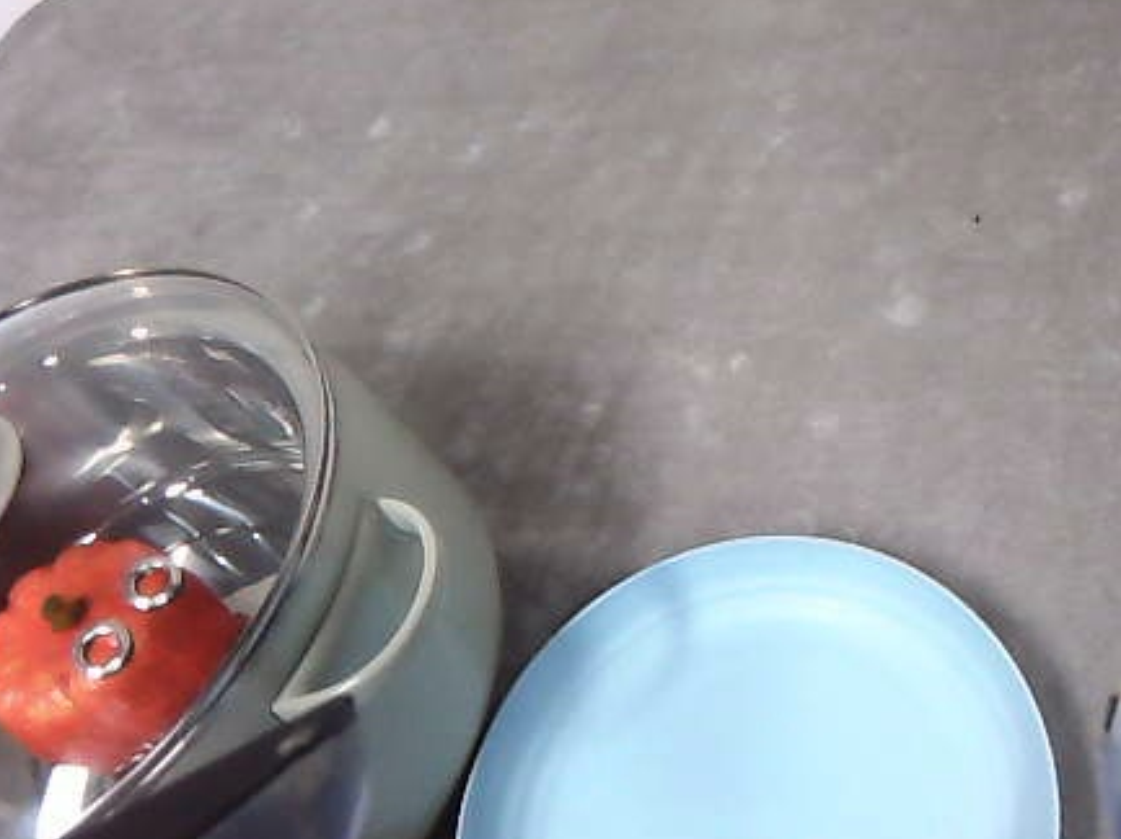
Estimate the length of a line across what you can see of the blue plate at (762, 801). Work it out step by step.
True span ~ 19.8 cm
Edge pixels: (460, 836), (1058, 823)
Span in the image = sqrt((1058 - 460)**2 + (836 - 823)**2) = 598 px
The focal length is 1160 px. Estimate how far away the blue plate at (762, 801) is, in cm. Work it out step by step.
Distance = focal length * true span / span in the image = 1160 * 19.8 / 598 = 38.4 cm
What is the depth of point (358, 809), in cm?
12.7
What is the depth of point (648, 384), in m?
0.518
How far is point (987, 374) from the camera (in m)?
0.468
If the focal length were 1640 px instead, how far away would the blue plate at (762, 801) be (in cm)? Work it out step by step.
Distance = focal length * true span / span in the image = 1640 * 19.8 / 598 = 54.3 cm
